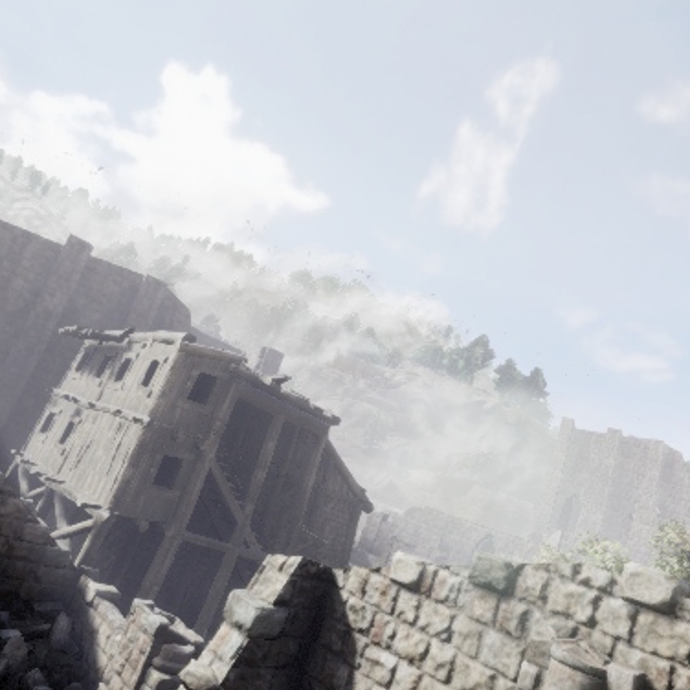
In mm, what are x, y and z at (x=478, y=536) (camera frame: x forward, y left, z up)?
(46074, -10587, -15123)

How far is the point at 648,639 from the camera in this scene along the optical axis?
6833mm

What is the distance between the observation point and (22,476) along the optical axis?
2372cm

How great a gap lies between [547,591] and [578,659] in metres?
1.13

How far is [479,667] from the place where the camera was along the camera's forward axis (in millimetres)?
8063

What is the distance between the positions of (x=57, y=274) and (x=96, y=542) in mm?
18239

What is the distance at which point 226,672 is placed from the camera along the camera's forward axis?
30.1 ft

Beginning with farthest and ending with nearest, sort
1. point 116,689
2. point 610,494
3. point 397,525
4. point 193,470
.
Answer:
point 610,494, point 397,525, point 193,470, point 116,689

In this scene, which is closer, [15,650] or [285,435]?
[15,650]

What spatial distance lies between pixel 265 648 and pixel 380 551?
1638 inches

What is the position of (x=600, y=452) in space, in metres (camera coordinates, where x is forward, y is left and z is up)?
(62.66, -27.89, -11.70)

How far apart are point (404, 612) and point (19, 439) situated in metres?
27.1

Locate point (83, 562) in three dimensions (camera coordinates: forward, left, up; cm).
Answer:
(1713, 735, -617)

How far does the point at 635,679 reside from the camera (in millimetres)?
6483

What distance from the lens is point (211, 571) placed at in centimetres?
2218

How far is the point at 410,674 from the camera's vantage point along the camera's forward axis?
8724 millimetres

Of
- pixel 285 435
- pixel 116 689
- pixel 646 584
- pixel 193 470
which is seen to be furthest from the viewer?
pixel 285 435

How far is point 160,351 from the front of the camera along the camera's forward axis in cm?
2008

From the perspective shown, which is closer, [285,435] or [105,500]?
[105,500]

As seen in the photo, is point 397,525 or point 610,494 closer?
point 397,525

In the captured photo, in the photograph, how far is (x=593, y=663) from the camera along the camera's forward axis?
676 centimetres

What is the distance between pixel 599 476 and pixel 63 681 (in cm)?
5876

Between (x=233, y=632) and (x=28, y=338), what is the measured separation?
25.4m
